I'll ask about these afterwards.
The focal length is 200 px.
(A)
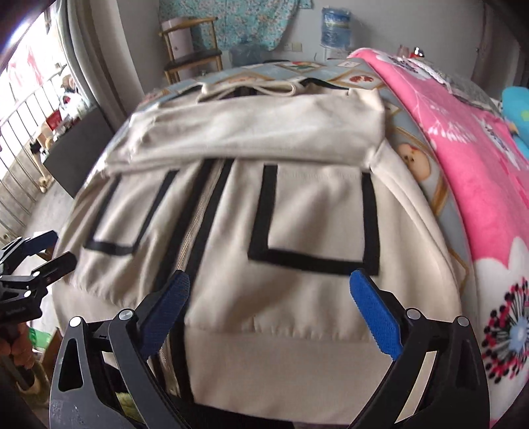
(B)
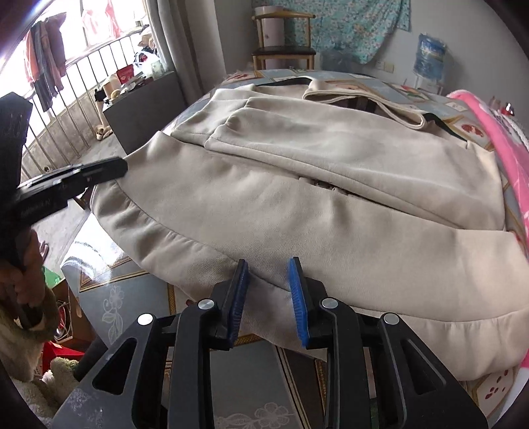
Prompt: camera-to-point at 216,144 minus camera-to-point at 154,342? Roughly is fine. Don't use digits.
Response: fourteen centimetres

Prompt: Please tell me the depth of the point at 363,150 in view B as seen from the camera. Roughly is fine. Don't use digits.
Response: nineteen centimetres

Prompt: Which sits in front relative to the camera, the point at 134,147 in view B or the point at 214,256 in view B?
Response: the point at 214,256 in view B

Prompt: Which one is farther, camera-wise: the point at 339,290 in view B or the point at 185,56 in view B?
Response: the point at 185,56 in view B

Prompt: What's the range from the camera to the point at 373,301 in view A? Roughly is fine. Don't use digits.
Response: eight centimetres

